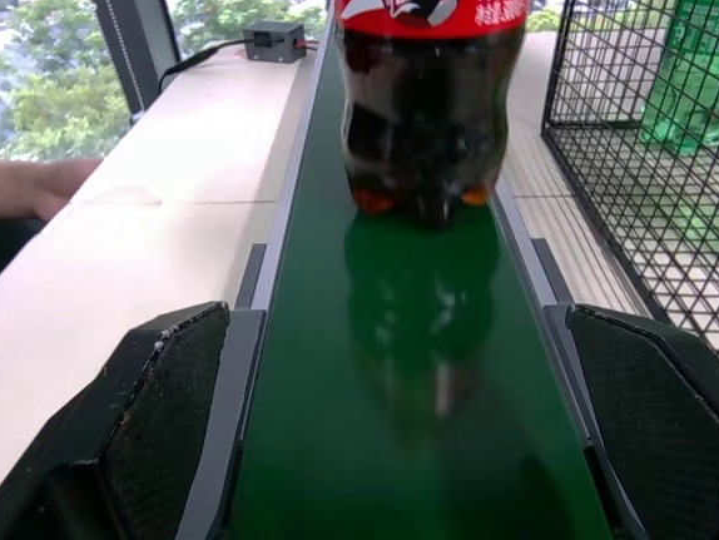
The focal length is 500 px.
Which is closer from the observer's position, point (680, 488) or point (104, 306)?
point (680, 488)

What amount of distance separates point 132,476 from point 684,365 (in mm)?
75

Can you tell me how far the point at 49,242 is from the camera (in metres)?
0.314

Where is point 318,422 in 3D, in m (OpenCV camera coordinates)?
(-0.010, 0.037, 0.117)

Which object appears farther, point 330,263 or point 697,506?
point 330,263

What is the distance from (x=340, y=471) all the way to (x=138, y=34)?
0.870m

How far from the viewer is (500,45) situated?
0.154m

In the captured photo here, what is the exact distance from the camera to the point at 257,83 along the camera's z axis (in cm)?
51.2

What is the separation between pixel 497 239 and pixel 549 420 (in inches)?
3.05

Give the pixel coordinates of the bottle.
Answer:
(425,115)

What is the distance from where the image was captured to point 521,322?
14.1 cm

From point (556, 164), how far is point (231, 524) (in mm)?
343

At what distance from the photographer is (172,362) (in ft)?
0.238

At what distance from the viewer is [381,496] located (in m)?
0.103

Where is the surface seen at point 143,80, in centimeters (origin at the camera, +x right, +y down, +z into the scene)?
(-36.6, -32.1, 83.4)

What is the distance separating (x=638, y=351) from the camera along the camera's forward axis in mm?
77

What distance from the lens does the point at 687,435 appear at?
6.5 cm

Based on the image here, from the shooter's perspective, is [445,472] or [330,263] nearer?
[445,472]
